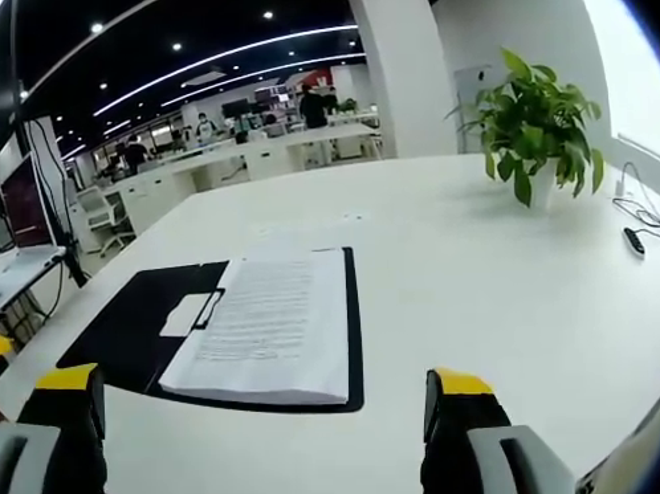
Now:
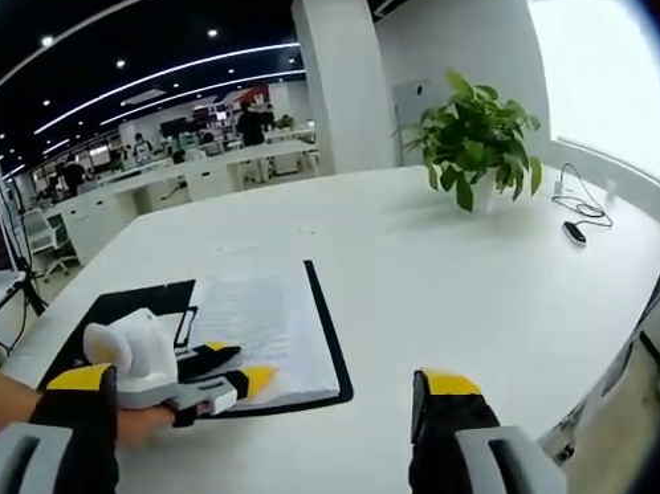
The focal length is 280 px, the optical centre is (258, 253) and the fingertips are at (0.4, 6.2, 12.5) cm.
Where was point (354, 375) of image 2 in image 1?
[371, 379]
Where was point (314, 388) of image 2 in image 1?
[323, 389]
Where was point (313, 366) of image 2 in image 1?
[327, 362]
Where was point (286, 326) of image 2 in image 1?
[309, 315]
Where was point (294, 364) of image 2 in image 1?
[308, 358]
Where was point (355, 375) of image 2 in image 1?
[372, 379]
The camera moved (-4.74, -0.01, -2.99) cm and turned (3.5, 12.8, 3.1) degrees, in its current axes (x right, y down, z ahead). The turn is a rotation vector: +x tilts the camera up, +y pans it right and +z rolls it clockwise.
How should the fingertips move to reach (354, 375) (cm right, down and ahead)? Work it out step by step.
Match in image 1: (371, 379)
Lens distortion: noticeable, but triangulation still works here
Without the rotation = (371, 379) rotated by (-3.5, -12.8, -3.1) degrees = (312, 387)
Shift in x = 312 - 354 = -42 px
Pixels from centre = 312 - 258 = 54 px
Depth = (focal length * move right - pixels from centre * move ahead) / shift = (280 * (-4.74) - 54 * (-2.99)) / (-42) = (-1327.2 - (-161.46)) / (-42) = -1165.74 / (-42) = 27.8 cm
Right of the camera: about 10.6 cm
Down from the camera: about 13.6 cm
From the fingertips = (right, down, depth) - fingertips = (10.6, 13.6, 27.8) - (0.4, 6.2, 12.5) = (10.2, 7.4, 15.3) cm
Would the fingertips close on that exact spot? no
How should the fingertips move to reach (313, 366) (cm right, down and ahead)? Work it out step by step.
Match in image 1: (327, 362)
Lens distortion: small
Without the rotation = (327, 362) rotated by (-3.5, -12.8, -3.1) degrees = (270, 376)
Shift in x = 270 - 313 = -43 px
Pixels from centre = 270 - 258 = 12 px
Depth = (focal length * move right - pixels from centre * move ahead) / shift = (280 * (-4.74) - 12 * (-2.99)) / (-43) = (-1327.2 - (-35.88)) / (-43) = -1291.32 / (-43) = 30.0 cm
Right of the camera: about 6.3 cm
Down from the camera: about 12.9 cm
From the fingertips = (right, down, depth) - fingertips = (6.3, 12.9, 30.0) - (0.4, 6.2, 12.5) = (5.9, 6.7, 17.5) cm
Would the fingertips close on that exact spot? no
